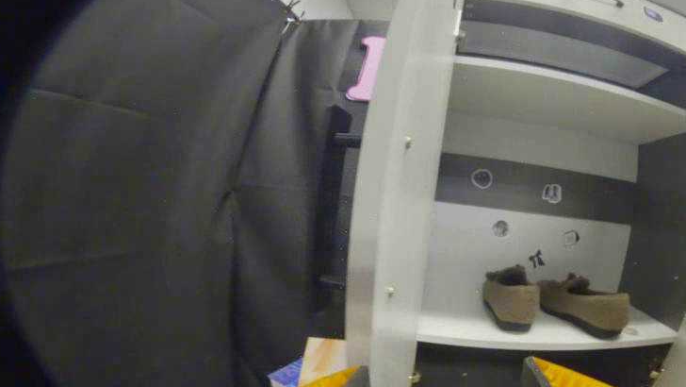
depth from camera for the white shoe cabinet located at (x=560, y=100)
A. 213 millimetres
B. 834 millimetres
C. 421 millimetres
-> C.
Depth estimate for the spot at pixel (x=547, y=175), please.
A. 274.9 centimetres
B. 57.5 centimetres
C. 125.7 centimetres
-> B.
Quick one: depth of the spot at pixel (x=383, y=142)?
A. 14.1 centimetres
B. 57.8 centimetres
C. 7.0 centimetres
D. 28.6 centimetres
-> A.
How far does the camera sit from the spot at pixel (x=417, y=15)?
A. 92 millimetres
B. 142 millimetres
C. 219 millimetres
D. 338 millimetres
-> B.
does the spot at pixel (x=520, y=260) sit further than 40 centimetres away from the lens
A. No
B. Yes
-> B.
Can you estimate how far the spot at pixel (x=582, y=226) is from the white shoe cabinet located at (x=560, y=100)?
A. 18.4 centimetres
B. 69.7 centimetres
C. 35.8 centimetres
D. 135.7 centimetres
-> C.
